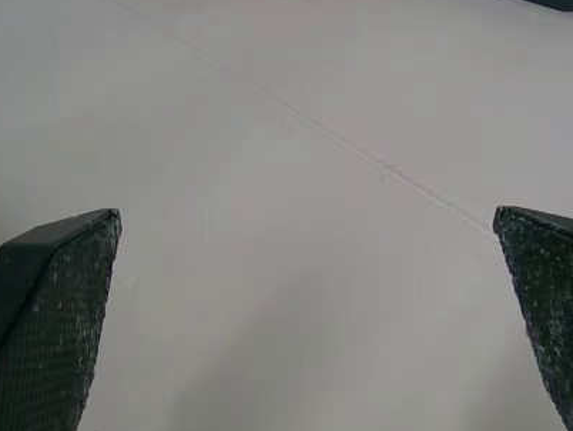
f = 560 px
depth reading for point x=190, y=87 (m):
0.235
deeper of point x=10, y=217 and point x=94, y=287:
point x=10, y=217
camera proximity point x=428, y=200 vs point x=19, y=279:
point x=19, y=279
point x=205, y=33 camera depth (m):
0.264
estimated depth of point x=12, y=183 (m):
0.189
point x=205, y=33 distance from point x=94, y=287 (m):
0.202
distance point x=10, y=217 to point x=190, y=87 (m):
0.094
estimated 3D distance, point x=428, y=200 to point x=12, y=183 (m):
0.149
